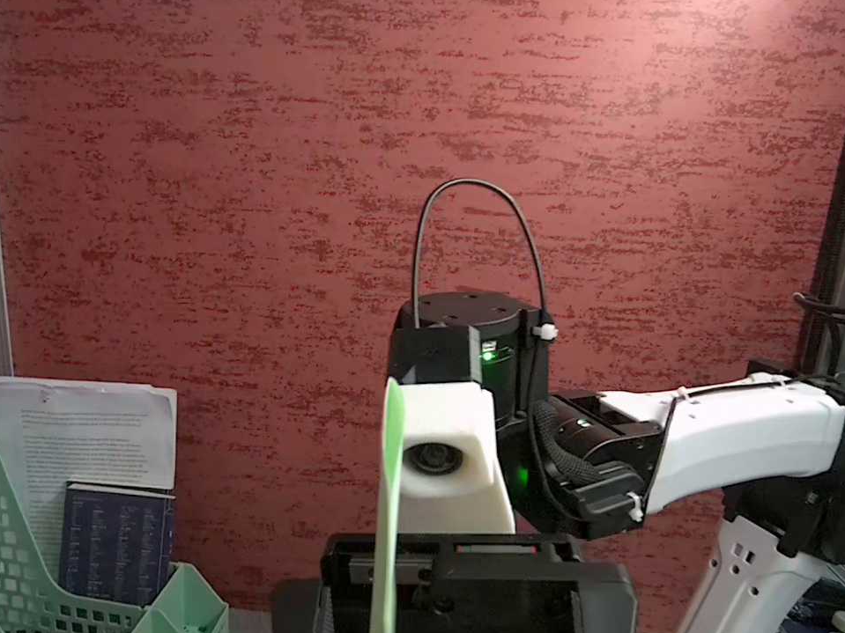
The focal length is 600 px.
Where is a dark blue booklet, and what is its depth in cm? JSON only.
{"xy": [116, 528], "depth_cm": 71.8}
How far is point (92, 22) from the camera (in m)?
0.674
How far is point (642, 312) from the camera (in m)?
0.717
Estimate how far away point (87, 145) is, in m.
0.708
